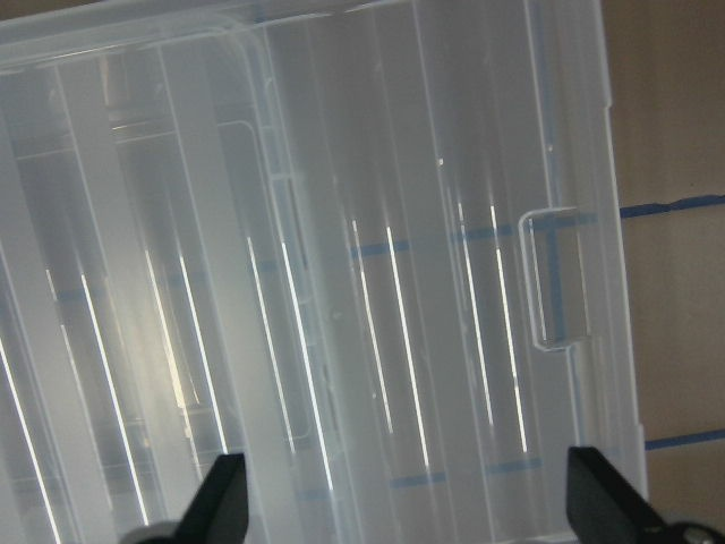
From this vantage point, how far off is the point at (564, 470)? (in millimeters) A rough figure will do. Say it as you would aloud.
Five hundred thirty-six millimetres.
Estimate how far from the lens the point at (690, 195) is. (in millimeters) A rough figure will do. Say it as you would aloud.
Four hundred ninety-six millimetres.
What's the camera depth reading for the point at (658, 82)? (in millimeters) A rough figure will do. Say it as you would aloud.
Four hundred seventy-nine millimetres.
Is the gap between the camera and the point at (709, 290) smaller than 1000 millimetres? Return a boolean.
True
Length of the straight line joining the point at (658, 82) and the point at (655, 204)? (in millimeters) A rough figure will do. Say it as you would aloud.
One hundred eleven millimetres.
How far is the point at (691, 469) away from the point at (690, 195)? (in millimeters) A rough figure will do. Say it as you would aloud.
Two hundred eighty-two millimetres.
